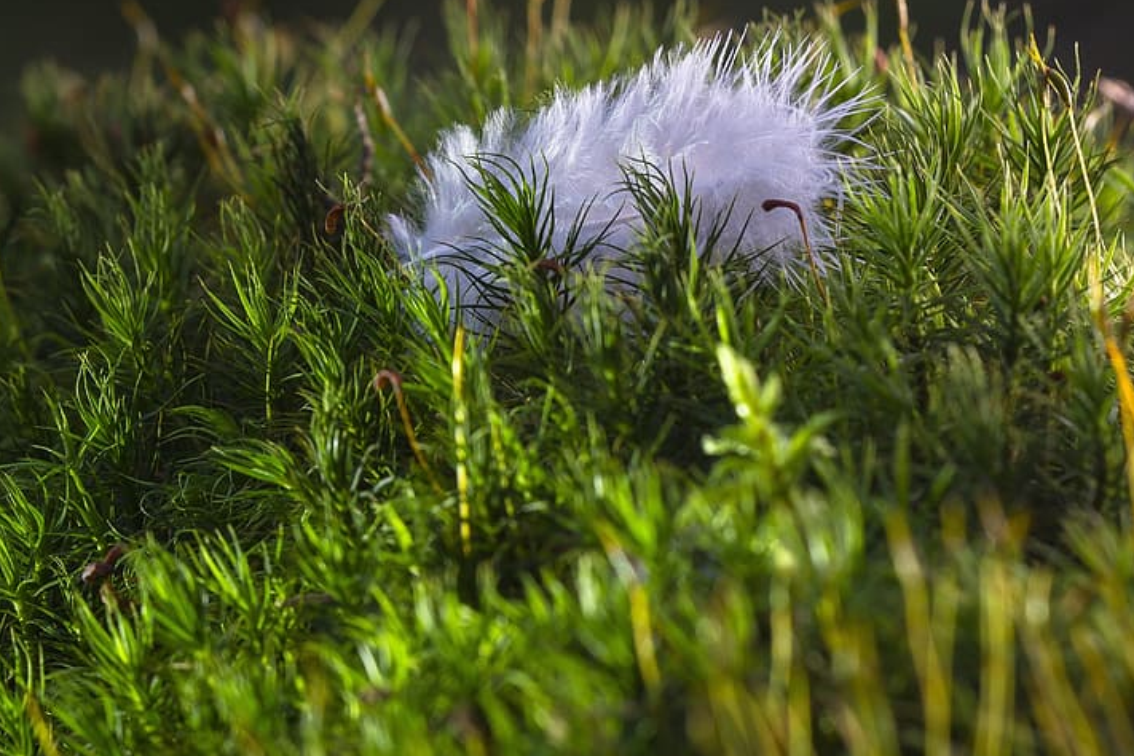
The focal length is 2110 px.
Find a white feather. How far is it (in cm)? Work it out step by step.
Position in the image: (661, 133)
Edges: (389, 219), (862, 107)
Size in pixels = √((862 - 389)² + (219 - 107)²) = 486 px
True size ≈ 5.0 cm
Distance = focal length · true size / size in pixels = 2110 · 5.0 / 486 = 21.7 cm
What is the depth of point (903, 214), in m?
0.20
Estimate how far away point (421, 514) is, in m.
0.19
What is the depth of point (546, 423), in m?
0.20
